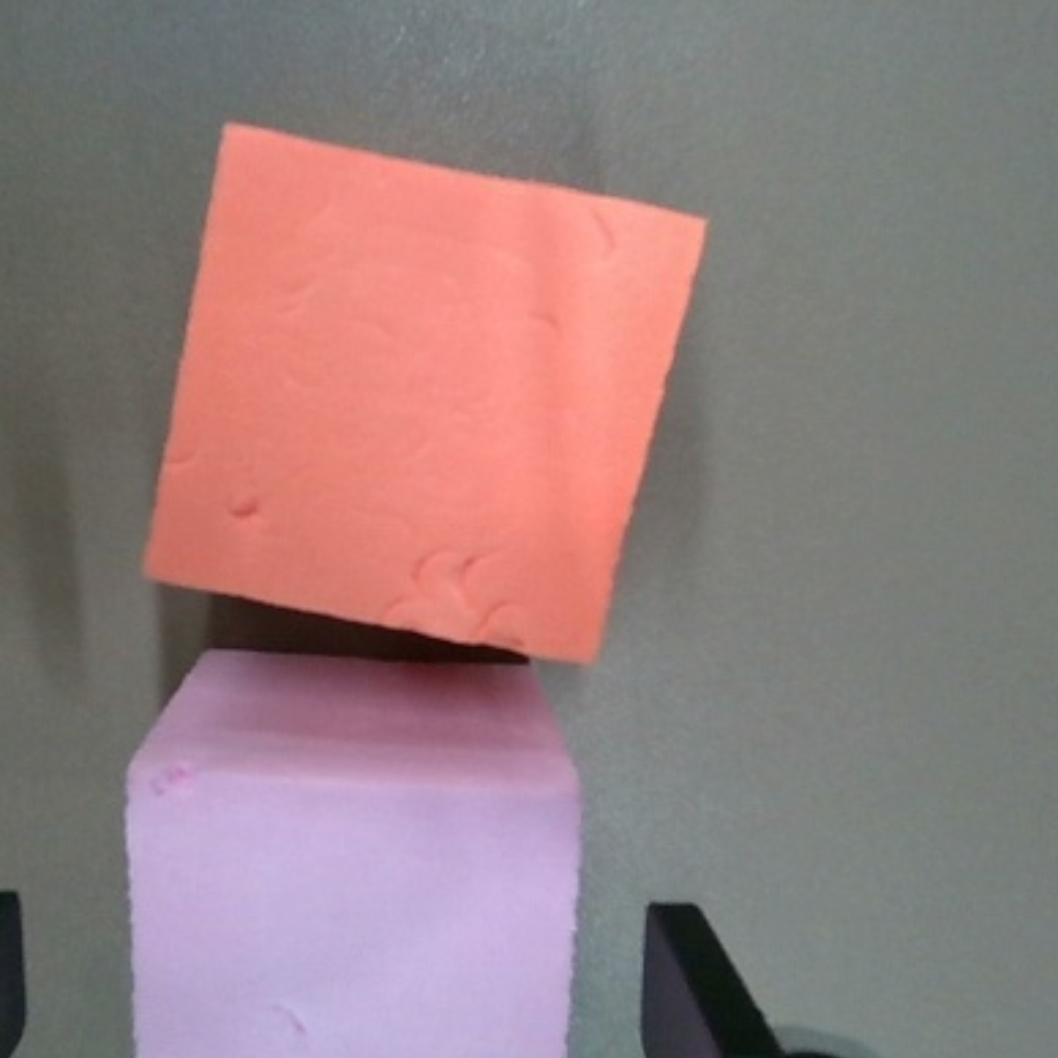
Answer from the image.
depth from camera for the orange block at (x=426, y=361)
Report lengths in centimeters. ~13.4 centimeters
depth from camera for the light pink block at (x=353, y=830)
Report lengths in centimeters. ~14.3 centimeters
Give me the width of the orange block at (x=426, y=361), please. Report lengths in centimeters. ~6.0 centimeters
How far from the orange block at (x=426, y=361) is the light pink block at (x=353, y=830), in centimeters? ~6.3 centimeters
